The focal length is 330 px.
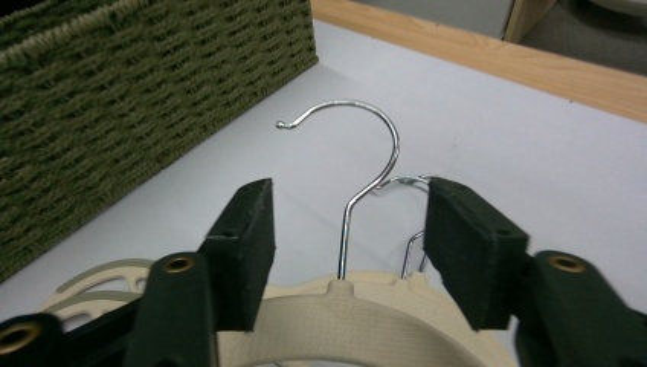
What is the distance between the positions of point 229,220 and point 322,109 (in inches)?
9.26

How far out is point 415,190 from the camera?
0.232m

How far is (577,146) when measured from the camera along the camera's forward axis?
23.8 centimetres

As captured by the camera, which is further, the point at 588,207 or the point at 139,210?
the point at 139,210

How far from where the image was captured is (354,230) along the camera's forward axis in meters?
0.218

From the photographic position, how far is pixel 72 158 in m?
0.220

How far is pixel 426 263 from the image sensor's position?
198 mm

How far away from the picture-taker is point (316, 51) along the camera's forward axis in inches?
14.30

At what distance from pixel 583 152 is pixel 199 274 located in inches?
10.71

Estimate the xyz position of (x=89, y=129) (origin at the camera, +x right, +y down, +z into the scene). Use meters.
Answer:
(-0.157, -0.036, 0.221)

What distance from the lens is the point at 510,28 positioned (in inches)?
47.64

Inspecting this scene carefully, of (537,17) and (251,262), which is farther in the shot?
(537,17)

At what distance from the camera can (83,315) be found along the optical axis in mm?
204

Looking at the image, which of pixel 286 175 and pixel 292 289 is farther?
pixel 286 175

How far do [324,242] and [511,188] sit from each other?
13.2 centimetres

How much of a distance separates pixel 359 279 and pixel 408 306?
0.102 ft

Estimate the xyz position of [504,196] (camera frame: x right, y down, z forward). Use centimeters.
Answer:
(12.1, 0.9, 22.0)

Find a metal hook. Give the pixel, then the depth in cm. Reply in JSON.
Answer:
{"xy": [395, 142], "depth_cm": 26.2}
